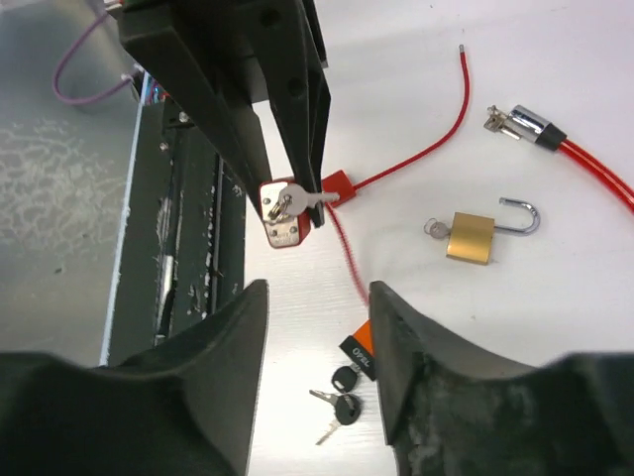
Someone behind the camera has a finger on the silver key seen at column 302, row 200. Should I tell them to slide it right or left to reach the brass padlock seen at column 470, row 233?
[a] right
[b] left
a
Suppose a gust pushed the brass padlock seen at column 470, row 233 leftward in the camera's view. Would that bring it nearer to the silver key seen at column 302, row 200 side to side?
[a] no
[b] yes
b
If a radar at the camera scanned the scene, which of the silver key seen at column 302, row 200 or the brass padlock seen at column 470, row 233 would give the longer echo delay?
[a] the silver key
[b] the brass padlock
b
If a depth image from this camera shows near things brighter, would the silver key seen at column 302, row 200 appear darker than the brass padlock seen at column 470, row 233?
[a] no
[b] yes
a
